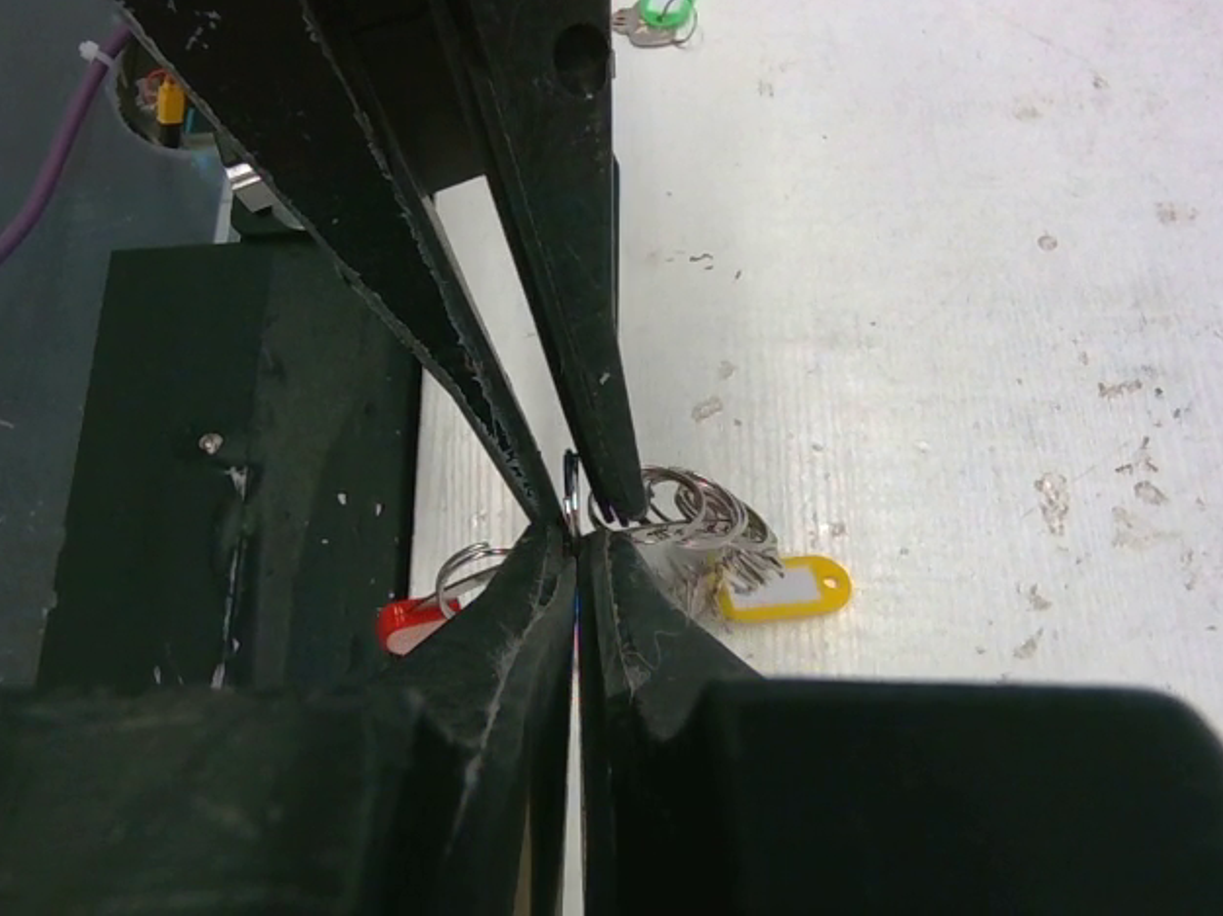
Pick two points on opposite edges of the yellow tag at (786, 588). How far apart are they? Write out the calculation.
Real span ≈ 4.6 cm
Endpoints: (717, 597), (849, 580)
Span in pixels = √((849 - 717)² + (597 - 580)²) = 133 px
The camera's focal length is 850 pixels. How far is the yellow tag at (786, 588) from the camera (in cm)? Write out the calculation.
Distance from the camera = focal length × real span / span in pixels = 850 × 4.6 / 133 = 29.4 cm
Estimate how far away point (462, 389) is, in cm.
13.4
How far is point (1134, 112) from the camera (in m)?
0.331
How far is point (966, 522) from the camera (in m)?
0.292
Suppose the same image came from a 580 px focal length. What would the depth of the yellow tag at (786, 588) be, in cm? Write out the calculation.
Distance from the camera = focal length × real span / span in pixels = 580 × 4.6 / 133 = 20.1 cm
